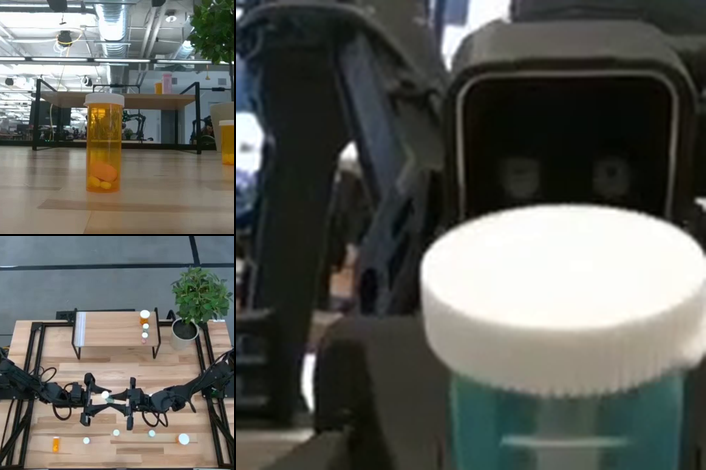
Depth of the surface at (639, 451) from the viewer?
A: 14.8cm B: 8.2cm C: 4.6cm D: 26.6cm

B

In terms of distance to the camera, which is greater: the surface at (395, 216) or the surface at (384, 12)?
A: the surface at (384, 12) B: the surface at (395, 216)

A

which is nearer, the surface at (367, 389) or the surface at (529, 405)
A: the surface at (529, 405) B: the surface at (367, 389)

A

